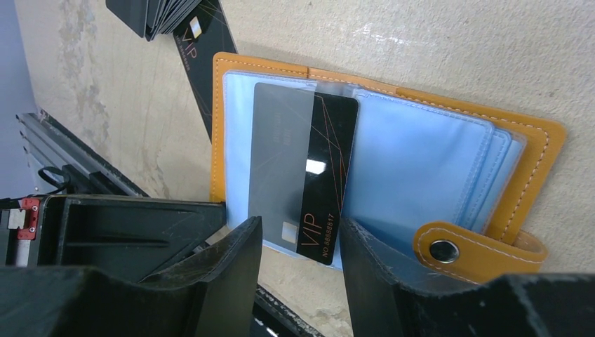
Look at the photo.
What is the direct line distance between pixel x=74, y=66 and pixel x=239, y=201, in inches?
Approx. 11.8 inches.

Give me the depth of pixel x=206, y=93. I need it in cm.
Approx. 20.6 centimetres.

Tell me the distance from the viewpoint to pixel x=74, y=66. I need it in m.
Approx. 0.333 metres.

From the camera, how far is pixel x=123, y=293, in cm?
Approx. 3.9 centimetres.

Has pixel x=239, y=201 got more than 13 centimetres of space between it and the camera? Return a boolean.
True

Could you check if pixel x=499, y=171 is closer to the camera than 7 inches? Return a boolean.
True

